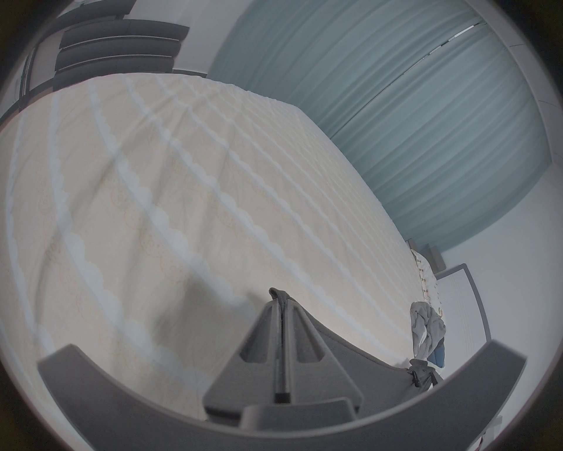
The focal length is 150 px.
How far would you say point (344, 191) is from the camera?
19.41 inches

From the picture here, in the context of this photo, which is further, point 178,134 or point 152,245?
point 178,134

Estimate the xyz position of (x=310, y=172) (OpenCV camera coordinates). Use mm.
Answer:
(77, -139, 381)

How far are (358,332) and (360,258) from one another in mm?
166

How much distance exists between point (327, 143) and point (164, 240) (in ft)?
3.004

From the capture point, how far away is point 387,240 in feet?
1.967

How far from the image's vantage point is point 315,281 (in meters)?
0.206

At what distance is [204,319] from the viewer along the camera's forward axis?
0.107m

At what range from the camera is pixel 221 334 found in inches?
4.25

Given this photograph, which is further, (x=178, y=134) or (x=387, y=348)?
(x=387, y=348)

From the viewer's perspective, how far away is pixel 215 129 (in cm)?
22.9

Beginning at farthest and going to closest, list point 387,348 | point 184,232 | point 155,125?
1. point 387,348
2. point 155,125
3. point 184,232

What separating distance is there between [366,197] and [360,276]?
570 mm

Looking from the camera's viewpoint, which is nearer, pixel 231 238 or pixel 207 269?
pixel 207 269

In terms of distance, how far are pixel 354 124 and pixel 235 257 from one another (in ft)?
4.713

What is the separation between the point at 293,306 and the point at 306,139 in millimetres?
614

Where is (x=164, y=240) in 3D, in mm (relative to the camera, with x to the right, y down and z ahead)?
(-103, 13, 114)

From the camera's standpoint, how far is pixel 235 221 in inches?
6.77

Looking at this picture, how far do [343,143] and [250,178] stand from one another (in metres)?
1.302

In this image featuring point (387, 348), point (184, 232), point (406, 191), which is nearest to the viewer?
point (184, 232)

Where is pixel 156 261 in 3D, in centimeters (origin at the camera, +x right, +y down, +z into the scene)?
(-10.3, 2.9, 10.3)

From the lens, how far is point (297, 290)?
0.590 ft

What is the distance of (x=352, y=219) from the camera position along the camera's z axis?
412 mm
